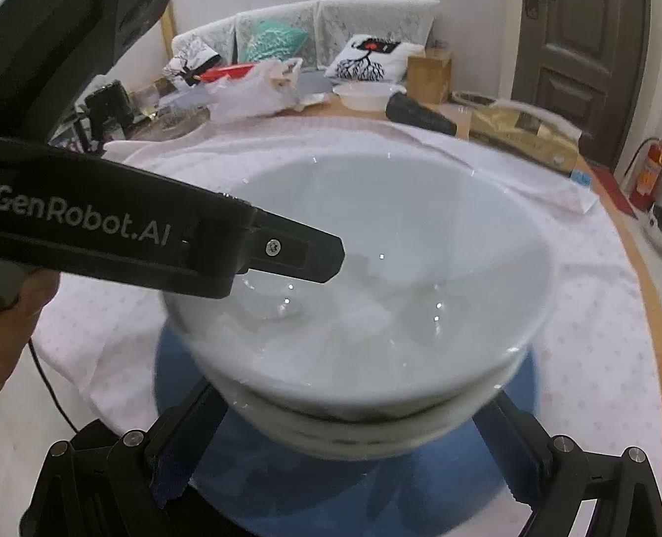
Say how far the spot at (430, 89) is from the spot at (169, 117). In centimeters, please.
~83.0 centimeters.

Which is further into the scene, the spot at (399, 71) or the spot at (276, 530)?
The spot at (399, 71).

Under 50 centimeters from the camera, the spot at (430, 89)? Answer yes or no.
No.

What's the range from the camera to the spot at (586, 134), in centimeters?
~132.8 centimeters.

